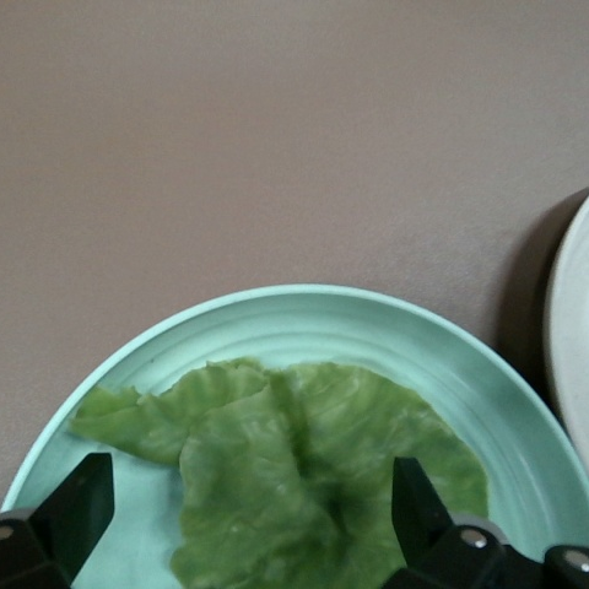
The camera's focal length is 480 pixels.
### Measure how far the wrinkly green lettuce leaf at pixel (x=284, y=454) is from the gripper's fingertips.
about 21 mm

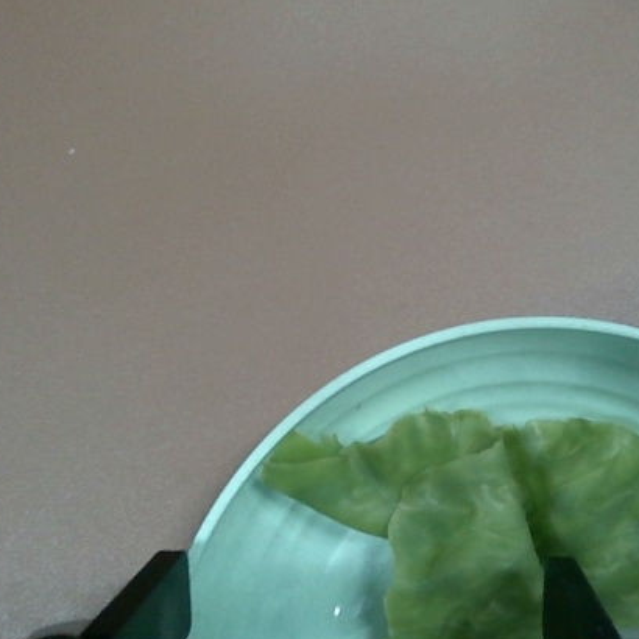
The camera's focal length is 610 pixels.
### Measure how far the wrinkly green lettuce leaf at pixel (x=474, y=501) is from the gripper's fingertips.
about 38 mm

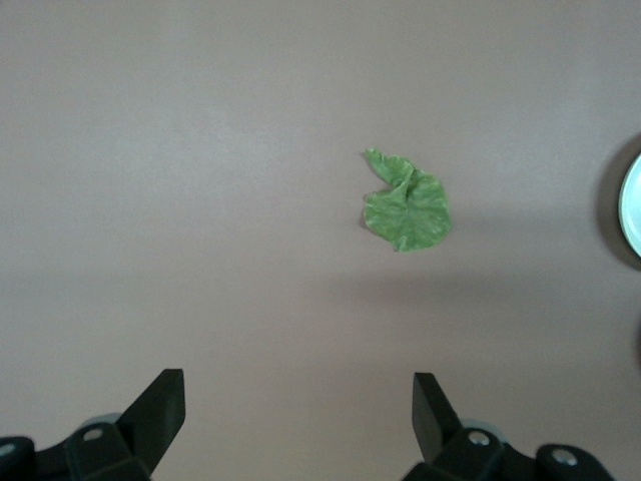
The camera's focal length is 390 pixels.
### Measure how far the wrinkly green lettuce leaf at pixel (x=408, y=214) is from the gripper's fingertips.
about 377 mm

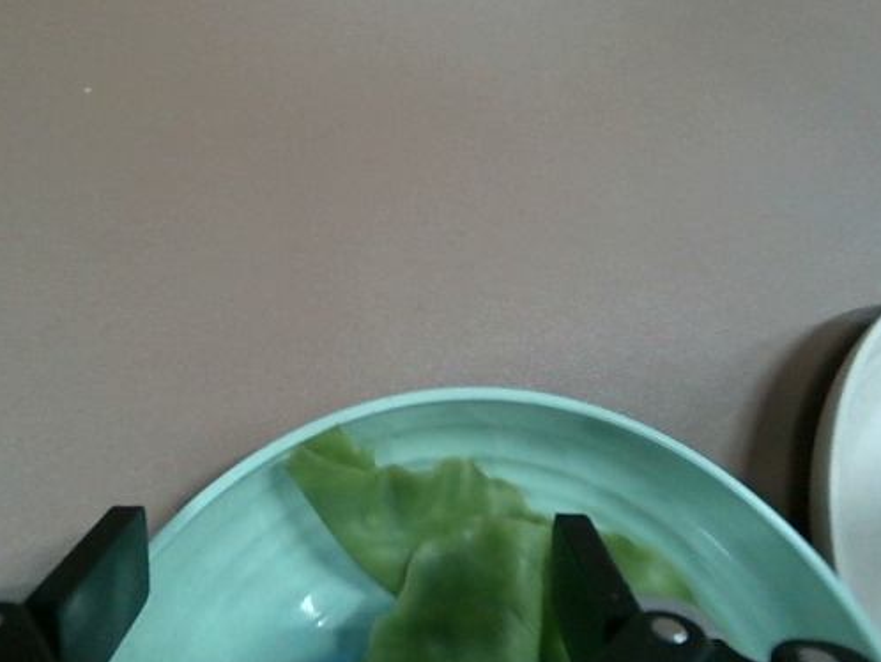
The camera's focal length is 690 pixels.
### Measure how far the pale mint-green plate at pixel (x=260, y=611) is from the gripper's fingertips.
about 25 mm

